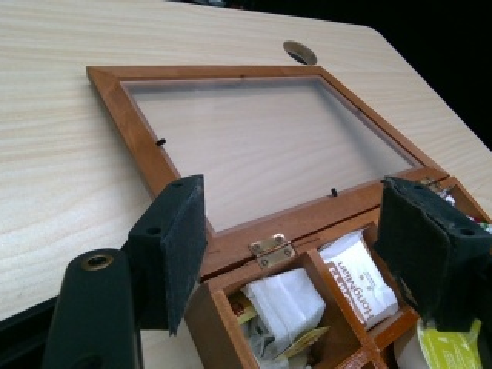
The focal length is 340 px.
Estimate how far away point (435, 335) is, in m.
0.206
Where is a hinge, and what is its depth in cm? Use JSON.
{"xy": [271, 249], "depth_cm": 18.1}
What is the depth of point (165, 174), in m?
0.198
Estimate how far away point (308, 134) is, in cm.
33.8
